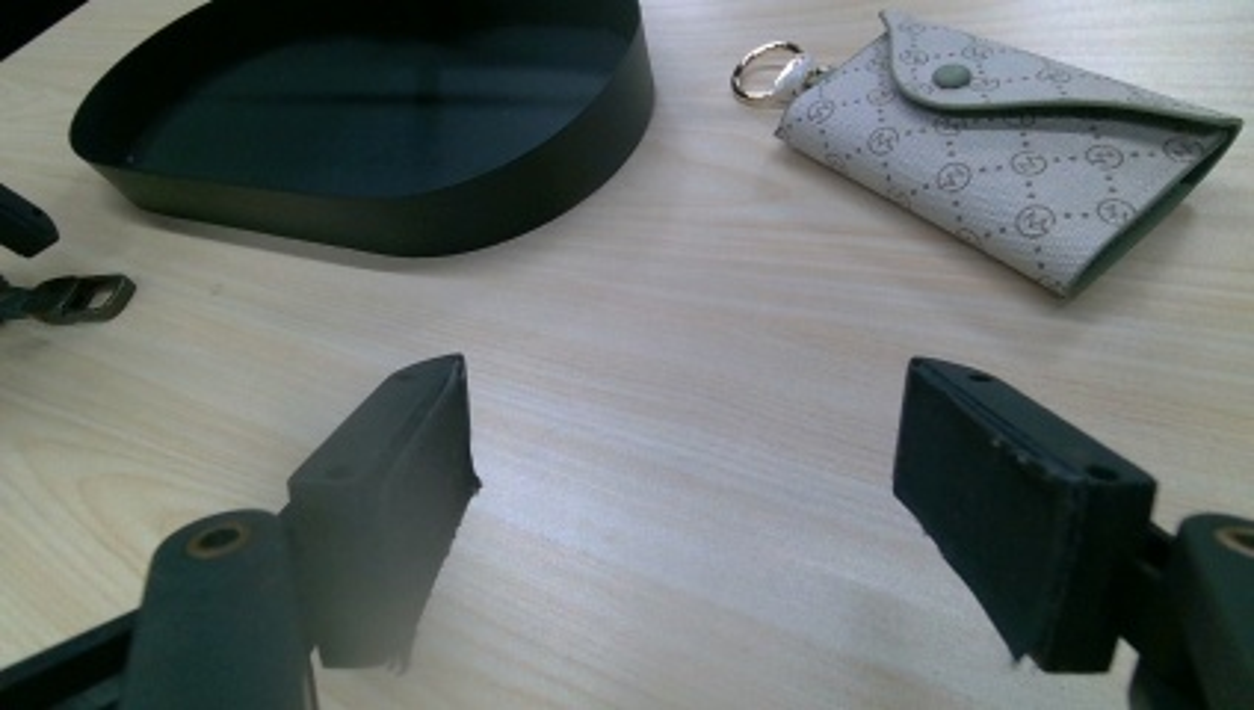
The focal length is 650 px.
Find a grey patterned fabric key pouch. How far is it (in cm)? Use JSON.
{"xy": [1033, 155], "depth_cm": 17.0}
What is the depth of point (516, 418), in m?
0.19
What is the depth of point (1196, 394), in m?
0.15
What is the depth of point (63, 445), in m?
0.22
